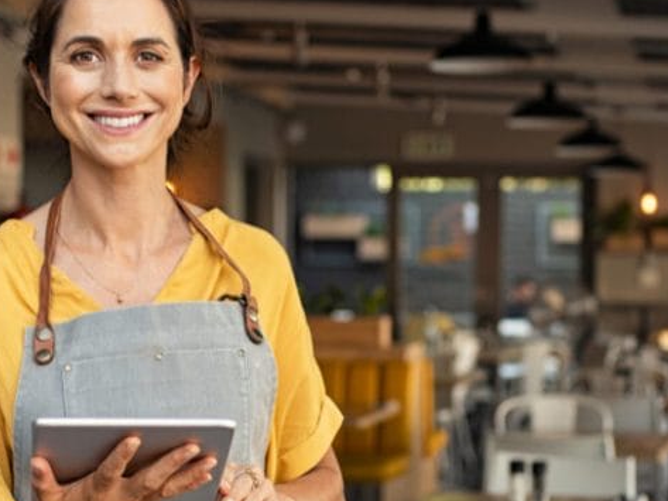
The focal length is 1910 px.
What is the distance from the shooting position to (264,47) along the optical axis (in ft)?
50.4

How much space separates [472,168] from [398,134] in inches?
34.8

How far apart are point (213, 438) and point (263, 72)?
15674mm

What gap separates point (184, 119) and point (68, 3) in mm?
252

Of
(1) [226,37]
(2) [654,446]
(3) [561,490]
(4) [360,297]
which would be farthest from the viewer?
(1) [226,37]

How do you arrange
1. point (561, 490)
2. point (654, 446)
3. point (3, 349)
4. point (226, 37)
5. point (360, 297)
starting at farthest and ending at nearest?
point (226, 37) > point (360, 297) > point (654, 446) > point (561, 490) > point (3, 349)

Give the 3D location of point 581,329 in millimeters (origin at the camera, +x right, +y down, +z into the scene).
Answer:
(2689, 860, 20728)

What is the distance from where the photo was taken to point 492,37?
8997 mm

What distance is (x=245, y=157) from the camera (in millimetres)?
19809

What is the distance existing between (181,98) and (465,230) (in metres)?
19.0

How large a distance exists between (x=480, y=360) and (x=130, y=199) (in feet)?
46.8

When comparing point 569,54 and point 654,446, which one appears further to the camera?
point 569,54

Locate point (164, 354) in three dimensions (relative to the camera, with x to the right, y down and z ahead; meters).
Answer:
(-0.18, 0.11, 2.04)

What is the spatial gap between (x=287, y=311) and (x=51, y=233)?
0.96 feet

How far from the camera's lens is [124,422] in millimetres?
1758

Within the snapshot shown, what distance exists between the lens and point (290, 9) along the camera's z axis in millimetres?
12756

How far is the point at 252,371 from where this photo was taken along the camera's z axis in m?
2.10

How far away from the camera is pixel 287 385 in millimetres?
2202

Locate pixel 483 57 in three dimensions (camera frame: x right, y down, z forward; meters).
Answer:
(0.69, -0.89, 8.76)

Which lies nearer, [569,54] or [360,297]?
[360,297]

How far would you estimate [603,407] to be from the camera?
8967 mm

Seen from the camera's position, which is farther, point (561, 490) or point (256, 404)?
point (561, 490)

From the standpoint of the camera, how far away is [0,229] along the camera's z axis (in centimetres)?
213
